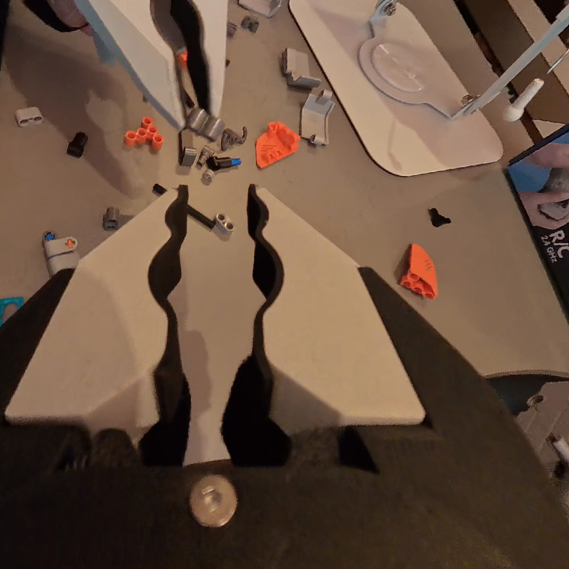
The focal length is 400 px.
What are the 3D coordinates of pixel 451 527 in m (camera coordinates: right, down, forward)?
(0.019, 0.028, 0.056)

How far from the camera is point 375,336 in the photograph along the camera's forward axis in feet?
0.27

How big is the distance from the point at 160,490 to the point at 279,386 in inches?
1.08

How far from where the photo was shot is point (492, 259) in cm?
35.3

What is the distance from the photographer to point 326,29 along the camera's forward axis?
370 millimetres

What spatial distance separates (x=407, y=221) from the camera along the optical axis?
329 mm

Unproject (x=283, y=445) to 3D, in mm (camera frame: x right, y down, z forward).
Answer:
(-4, 76, 211)

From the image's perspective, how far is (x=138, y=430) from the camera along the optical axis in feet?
0.24

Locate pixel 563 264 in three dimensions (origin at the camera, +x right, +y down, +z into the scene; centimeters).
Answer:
(21.8, -2.3, 36.4)

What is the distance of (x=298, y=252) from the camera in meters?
0.10

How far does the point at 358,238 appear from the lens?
30.2 cm

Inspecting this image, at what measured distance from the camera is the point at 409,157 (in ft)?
1.16

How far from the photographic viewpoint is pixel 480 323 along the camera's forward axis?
0.32 meters
